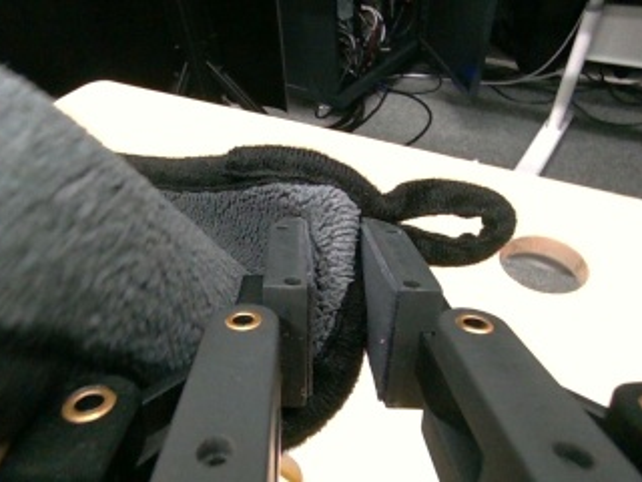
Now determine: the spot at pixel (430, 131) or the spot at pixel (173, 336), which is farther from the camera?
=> spot at pixel (430, 131)
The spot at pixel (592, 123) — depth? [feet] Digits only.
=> 4.7
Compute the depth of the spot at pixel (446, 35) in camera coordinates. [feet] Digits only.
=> 5.0
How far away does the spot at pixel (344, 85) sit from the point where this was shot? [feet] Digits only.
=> 5.1
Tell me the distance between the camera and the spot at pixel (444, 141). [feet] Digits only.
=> 4.8
